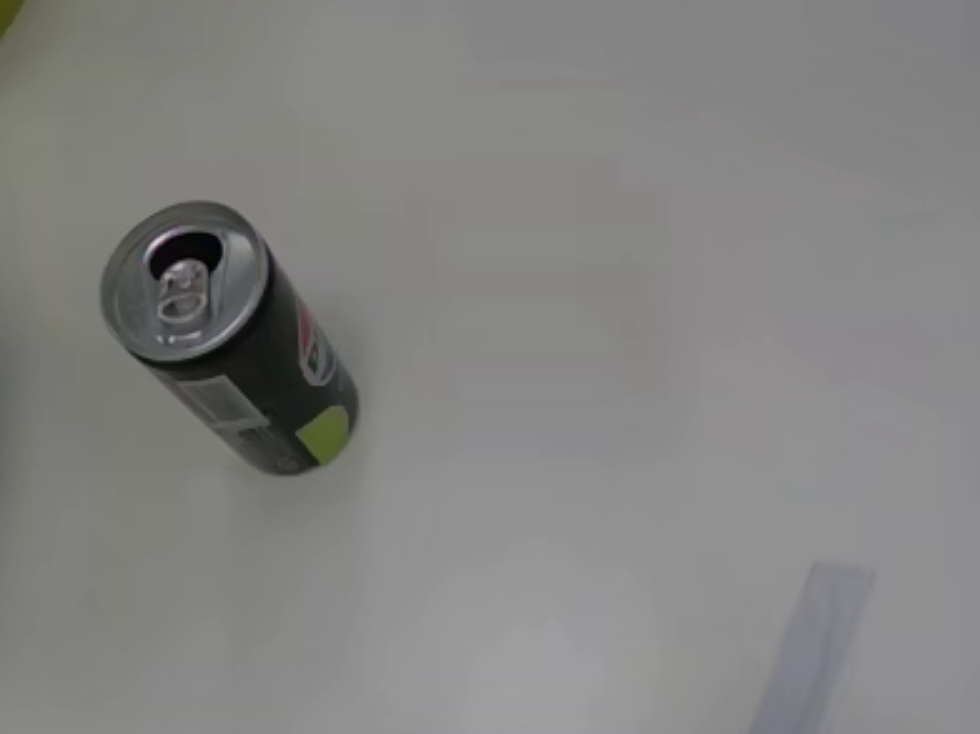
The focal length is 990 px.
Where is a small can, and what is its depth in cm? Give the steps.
Position in the image: (204, 301)
Endpoints: (180, 396), (290, 286)
Apparent size = √((290 - 180)² + (396 - 286)²) = 156 px
Physical size ≈ 4.7 cm
Depth = focal length · physical size / apparent size = 990 · 4.7 / 156 = 29.8 cm
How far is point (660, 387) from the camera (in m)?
0.354
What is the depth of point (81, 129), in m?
0.450
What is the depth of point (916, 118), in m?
0.364
